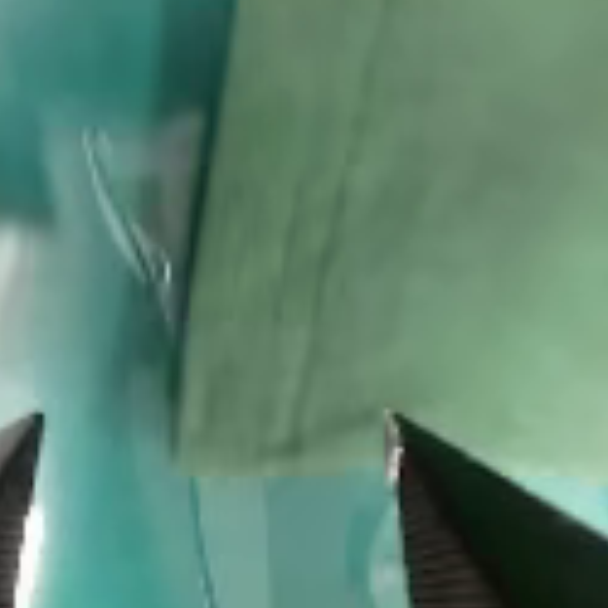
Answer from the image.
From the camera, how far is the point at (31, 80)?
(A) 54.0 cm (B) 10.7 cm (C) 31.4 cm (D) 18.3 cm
D
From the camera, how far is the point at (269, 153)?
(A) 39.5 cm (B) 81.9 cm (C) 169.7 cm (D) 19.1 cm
D
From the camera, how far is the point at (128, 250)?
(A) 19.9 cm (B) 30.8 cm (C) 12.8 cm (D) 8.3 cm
A
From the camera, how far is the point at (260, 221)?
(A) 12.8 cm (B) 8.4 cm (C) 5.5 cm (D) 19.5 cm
D
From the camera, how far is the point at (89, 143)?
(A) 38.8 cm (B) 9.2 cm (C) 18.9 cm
C
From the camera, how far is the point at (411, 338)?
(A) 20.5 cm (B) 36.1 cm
A
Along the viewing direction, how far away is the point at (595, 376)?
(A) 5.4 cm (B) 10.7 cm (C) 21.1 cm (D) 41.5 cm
C
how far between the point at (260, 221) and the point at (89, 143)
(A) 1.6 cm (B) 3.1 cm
B
